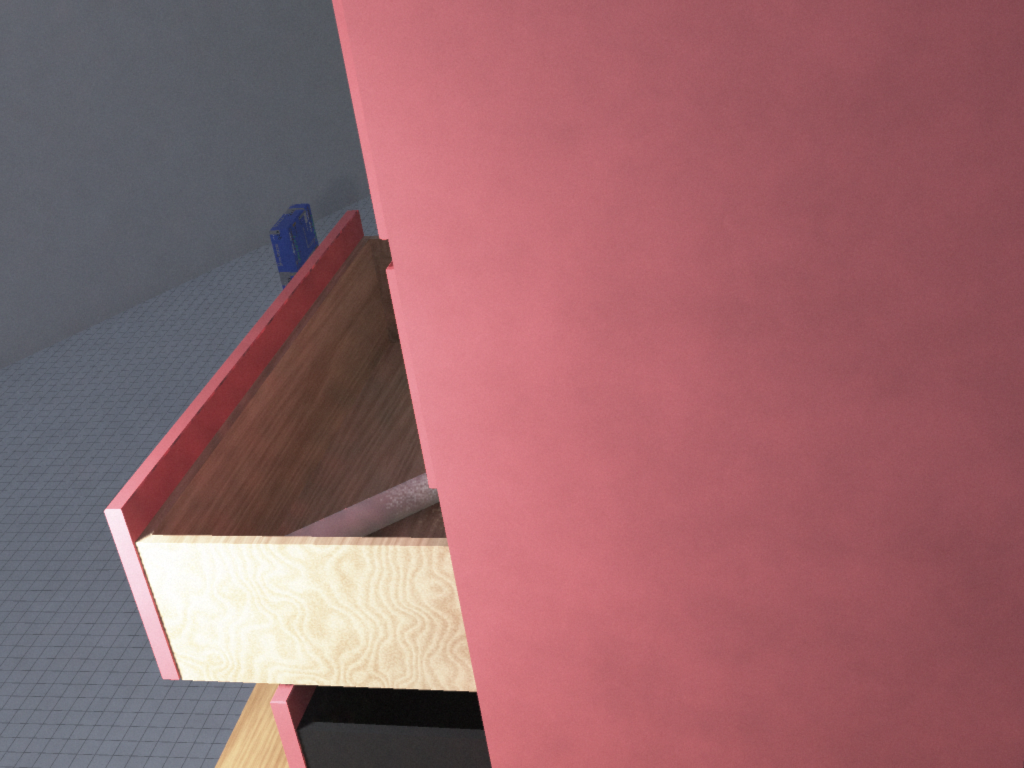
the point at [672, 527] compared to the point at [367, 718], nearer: the point at [672, 527]
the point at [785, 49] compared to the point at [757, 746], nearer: the point at [785, 49]
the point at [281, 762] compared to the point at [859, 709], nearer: the point at [859, 709]
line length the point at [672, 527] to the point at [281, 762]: 47.3 centimeters
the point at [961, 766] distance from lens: 72.4 centimeters
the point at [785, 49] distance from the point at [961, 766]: 42.7 centimeters
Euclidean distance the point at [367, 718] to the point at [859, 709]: 39.5 centimeters
